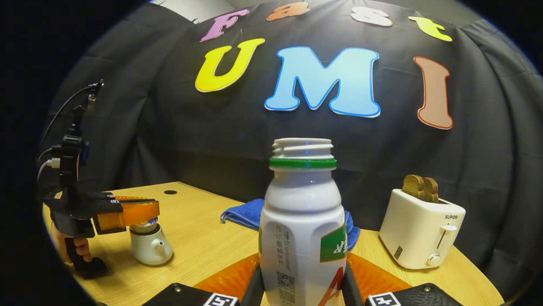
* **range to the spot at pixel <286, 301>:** 7.7 centimeters
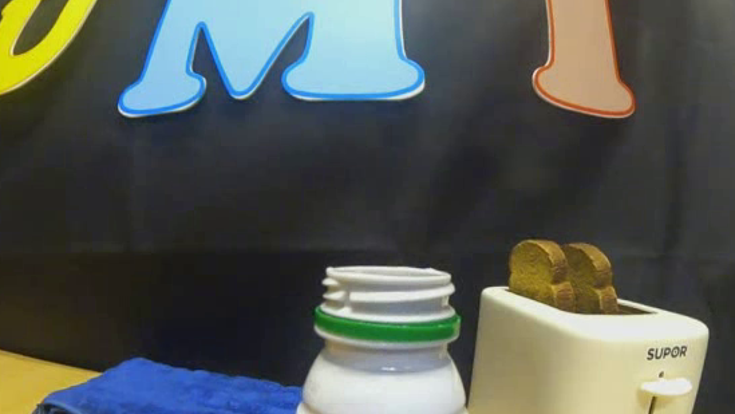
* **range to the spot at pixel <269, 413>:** 34.5 centimeters
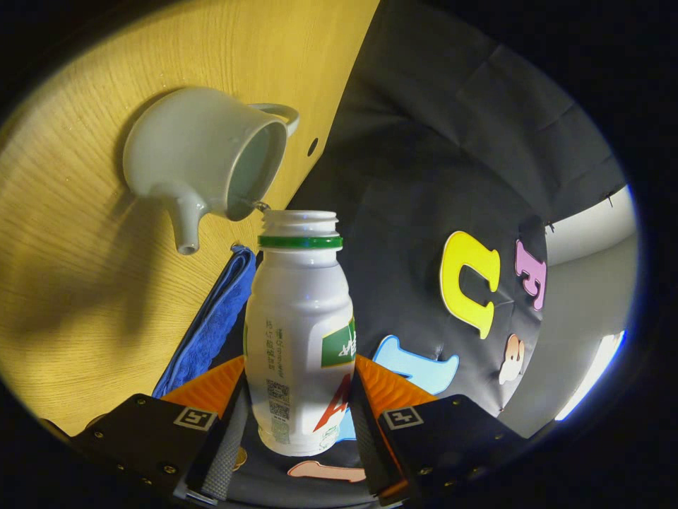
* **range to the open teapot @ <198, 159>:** 5.5 centimeters
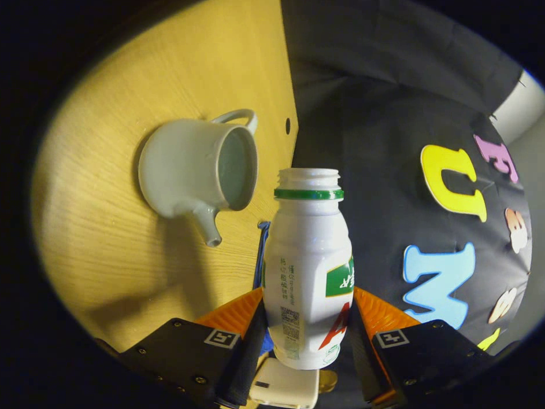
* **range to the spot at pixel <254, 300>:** 11.0 centimeters
